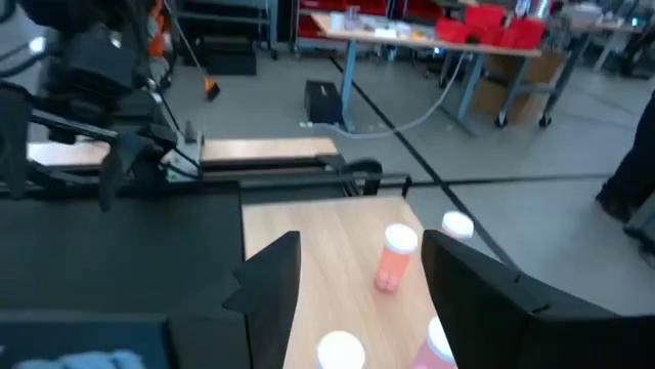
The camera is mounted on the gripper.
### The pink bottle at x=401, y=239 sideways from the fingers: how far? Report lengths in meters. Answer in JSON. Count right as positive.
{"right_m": 0.048}

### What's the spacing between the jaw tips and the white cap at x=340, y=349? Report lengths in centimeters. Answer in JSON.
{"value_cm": 10.9}

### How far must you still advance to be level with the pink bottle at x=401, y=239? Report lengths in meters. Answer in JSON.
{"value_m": 0.141}

